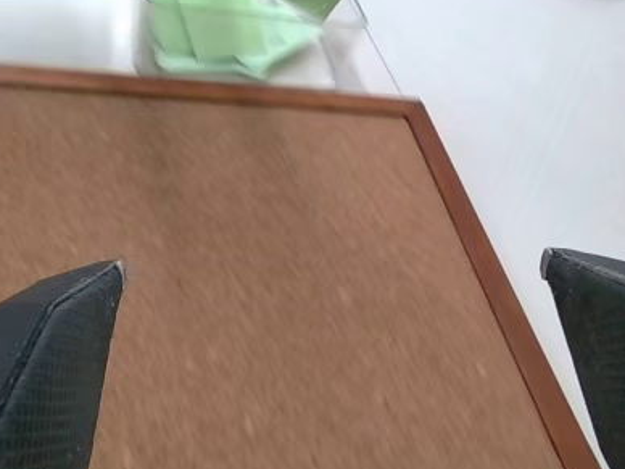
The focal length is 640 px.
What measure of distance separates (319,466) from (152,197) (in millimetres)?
160

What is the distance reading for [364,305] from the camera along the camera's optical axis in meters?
0.33

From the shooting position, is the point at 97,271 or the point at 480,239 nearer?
the point at 97,271

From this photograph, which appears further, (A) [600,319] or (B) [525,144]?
(B) [525,144]

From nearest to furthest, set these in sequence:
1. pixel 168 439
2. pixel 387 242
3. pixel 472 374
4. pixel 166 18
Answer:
pixel 168 439
pixel 472 374
pixel 387 242
pixel 166 18

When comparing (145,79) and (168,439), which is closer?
(168,439)

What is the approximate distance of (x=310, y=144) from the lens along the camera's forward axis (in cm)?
40.6

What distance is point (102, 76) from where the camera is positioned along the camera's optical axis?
380 mm

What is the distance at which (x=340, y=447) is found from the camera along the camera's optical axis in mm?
277

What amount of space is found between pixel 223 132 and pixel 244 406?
17.9 cm

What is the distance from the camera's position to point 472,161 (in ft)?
1.55

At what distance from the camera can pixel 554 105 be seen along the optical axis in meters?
0.56

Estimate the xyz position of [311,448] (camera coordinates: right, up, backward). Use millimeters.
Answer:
(-1, -91, -273)

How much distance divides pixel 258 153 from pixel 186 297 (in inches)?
4.64

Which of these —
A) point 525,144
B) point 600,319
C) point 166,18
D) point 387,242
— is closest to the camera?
point 600,319

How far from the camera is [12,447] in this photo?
2.40 inches

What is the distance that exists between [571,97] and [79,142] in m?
0.43

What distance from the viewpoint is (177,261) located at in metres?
0.31

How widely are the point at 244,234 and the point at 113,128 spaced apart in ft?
0.34

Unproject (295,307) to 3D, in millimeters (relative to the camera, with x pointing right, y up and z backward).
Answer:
(-9, -36, -319)

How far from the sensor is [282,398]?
0.932ft

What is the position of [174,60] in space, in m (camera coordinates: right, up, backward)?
(-0.092, 0.116, -0.415)
